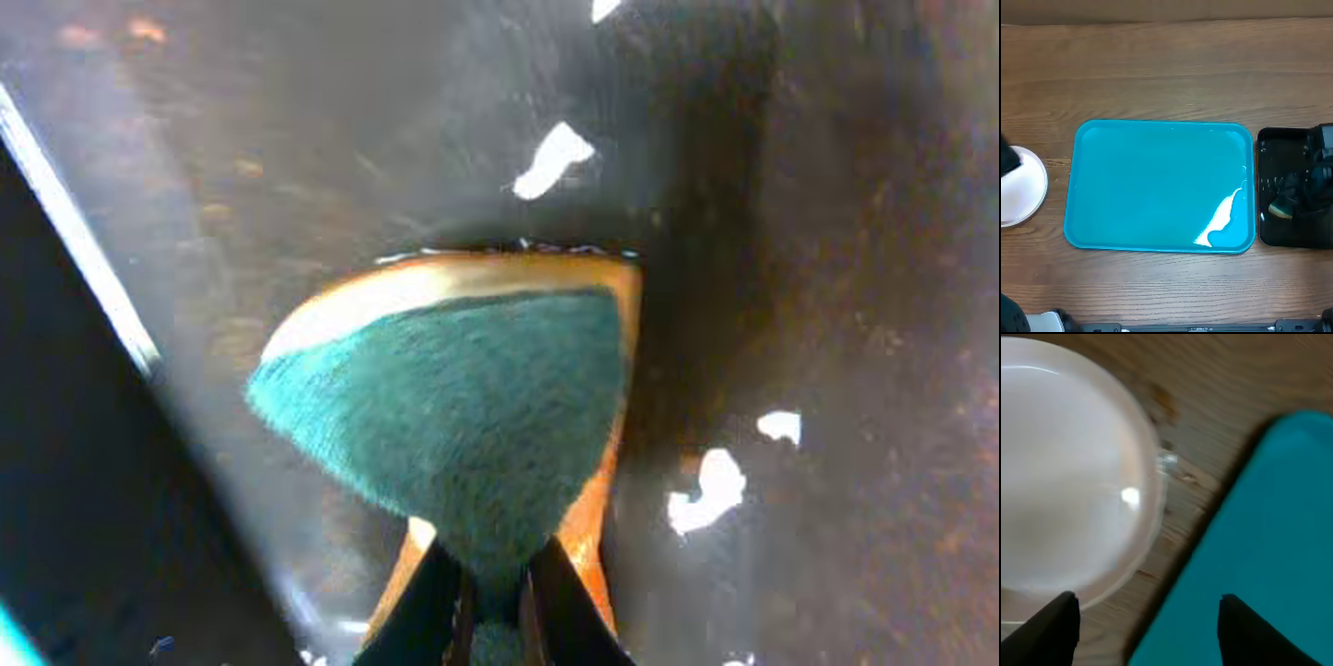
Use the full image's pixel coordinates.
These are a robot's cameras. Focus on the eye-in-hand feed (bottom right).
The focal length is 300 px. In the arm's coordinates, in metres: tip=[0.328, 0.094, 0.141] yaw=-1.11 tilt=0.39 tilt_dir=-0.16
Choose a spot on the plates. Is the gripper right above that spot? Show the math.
Plates: pixel (1009, 472)
Where the gripper would land: (1104, 516)
Error right in the picture ≈ -0.069 m
Error up in the picture ≈ 0.035 m
Picture right, in the arm's axes = (cos(yaw), sin(yaw)) = (cos(-1.11), sin(-1.11)) = (0.445, -0.896)
Picture up, in the arm's axes = (-sin(yaw), cos(yaw)) = (0.896, 0.445)
Move = error right × picture right + error up × picture up = -0.069 × (0.445, -0.896) + 0.035 × (0.896, 0.445) = (0.001, 0.077) m
New position = tip + move = (0.328, 0.094) + (0.001, 0.077) = (0.329, 0.171) m
Length of the move = √(0.001² + 0.077²) = 0.077 m
Lined up (within 0.02 m)? 0.077 ≥ 0.02, so no
